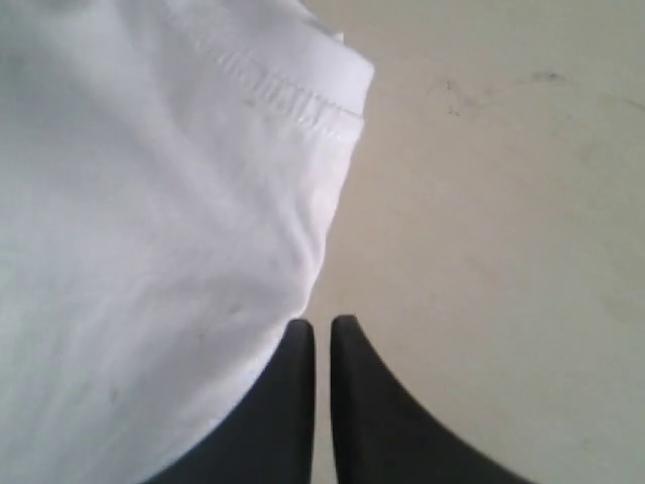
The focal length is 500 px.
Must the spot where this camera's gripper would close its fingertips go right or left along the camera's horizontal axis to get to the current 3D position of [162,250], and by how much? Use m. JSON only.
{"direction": "left", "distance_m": 0.054}

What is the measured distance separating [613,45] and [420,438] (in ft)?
0.501

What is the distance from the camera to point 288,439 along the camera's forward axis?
0.070 meters

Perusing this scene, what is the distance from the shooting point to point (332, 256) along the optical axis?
169mm

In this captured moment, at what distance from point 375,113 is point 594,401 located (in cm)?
12.1

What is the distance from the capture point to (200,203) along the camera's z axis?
6.51 inches

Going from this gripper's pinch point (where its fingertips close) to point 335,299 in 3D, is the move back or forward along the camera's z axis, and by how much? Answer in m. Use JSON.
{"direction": "forward", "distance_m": 0.050}

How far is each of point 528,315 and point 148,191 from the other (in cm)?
13.4

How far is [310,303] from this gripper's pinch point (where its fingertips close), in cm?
5.0

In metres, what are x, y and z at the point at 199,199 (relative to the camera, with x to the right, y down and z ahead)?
(-0.040, -0.008, 0.165)

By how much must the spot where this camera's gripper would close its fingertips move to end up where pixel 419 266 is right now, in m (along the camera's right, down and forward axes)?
(0.032, -0.019, 0.049)

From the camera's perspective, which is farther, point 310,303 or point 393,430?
point 310,303

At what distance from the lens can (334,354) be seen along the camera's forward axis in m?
0.098

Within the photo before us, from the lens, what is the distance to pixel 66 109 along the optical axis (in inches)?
6.52

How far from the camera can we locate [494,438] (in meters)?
0.169

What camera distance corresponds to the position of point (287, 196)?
0.165 meters

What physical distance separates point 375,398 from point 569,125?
0.127m

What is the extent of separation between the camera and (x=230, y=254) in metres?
0.165

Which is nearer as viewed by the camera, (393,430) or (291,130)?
(393,430)

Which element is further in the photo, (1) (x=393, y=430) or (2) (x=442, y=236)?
(2) (x=442, y=236)

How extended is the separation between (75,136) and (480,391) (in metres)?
0.160

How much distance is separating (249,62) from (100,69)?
0.049m

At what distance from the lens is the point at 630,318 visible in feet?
0.549

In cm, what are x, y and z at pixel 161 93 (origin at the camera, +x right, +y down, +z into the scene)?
(-5.3, -4.3, 16.7)

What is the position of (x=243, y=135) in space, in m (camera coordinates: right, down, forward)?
(-0.026, -0.029, 0.166)
